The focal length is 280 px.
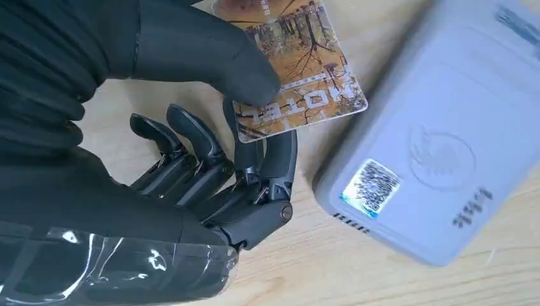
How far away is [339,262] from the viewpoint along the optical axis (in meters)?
0.177

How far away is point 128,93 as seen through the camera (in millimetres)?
168

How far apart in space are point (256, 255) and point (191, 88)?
11.3cm

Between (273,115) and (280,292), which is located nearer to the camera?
(273,115)

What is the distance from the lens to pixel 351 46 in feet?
0.529

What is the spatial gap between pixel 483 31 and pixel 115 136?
0.214 m

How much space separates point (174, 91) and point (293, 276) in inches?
5.53

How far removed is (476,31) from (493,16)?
1.0cm

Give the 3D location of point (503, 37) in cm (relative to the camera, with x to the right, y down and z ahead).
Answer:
(11.6, -5.8, 13.6)

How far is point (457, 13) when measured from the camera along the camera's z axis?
13.4 cm

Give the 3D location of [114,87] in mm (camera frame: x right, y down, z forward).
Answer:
(-95, -41, 167)

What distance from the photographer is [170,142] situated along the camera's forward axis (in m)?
0.156

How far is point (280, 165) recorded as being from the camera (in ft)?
0.408

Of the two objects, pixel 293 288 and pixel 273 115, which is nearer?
pixel 273 115

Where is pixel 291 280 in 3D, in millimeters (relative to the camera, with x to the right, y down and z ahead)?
(14, 83, 182)

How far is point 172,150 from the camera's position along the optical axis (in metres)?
0.157

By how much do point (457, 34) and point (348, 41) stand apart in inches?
2.13

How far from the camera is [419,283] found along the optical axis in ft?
0.589

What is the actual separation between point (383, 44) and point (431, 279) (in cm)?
15.3

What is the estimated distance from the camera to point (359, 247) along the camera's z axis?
174mm

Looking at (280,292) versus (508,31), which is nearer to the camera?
(508,31)
